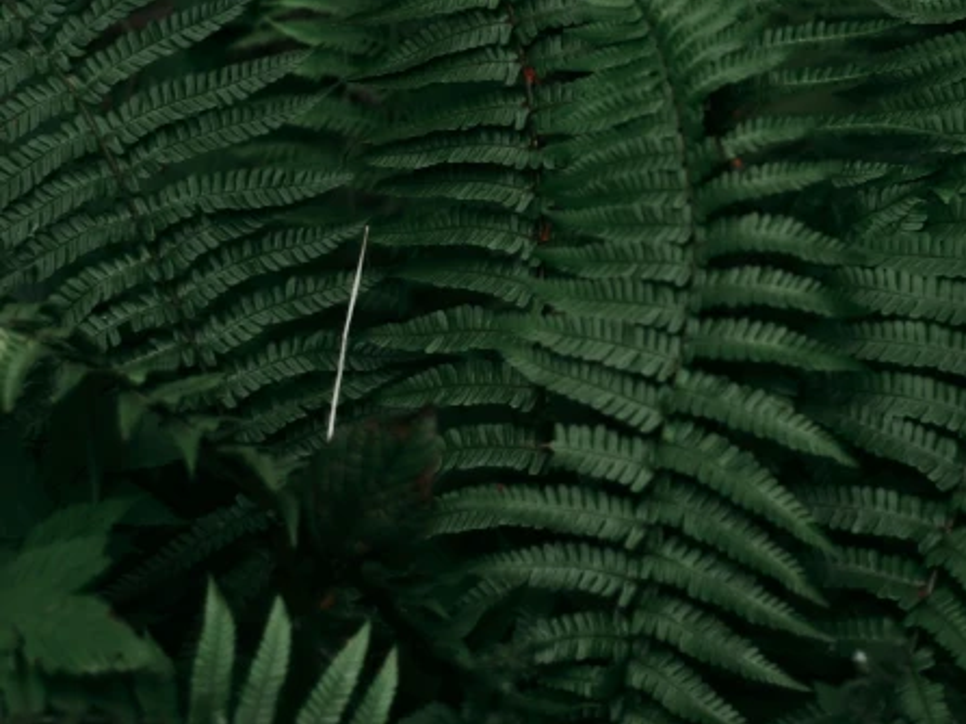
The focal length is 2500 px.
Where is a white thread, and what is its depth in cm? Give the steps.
Position in the image: (345, 339)
Opposite edges: (328, 441), (367, 226)
Apparent size = sqrt((367 - 328)^2 + (441 - 226)^2) = 219 px
Physical size ≈ 11.5 cm
Distance from the camera = focal length * physical size / apparent size = 2500 * 11.5 / 219 = 131.3 cm
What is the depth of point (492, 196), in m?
1.348
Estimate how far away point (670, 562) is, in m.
1.258
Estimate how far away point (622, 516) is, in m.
1.265
